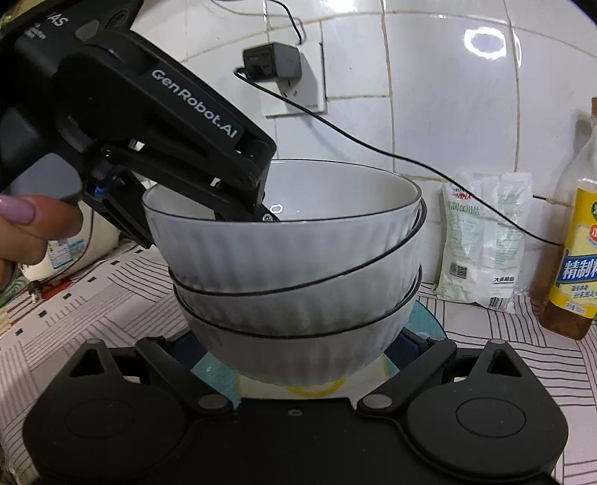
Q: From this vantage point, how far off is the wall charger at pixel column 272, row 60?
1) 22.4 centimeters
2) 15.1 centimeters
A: 1) 22.4 centimeters
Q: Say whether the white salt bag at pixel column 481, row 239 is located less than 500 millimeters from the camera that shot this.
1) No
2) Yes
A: 2) Yes
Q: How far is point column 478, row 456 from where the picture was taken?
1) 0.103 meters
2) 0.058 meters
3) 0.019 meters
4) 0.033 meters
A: 4) 0.033 meters
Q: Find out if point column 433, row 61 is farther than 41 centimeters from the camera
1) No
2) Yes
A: 1) No
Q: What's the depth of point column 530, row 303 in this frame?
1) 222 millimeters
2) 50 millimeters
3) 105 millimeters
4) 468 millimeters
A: 1) 222 millimeters
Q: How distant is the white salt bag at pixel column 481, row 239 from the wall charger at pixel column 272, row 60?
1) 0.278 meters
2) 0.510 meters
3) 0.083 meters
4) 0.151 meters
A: 1) 0.278 meters
